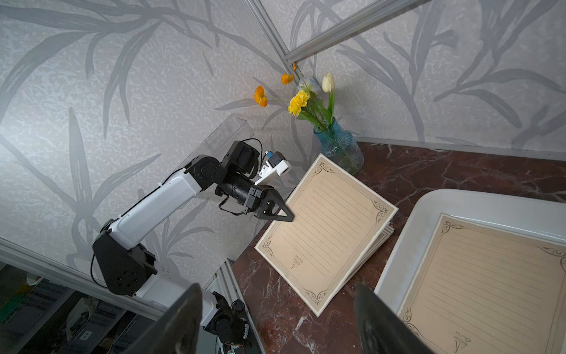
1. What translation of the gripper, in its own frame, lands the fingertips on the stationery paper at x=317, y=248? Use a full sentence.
In the end effector's own frame, reaching the stationery paper at x=317, y=248 takes a move of 9.6 centimetres right, 27.4 centimetres down and 30.2 centimetres forward.
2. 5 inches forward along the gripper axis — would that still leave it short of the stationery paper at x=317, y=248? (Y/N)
Y
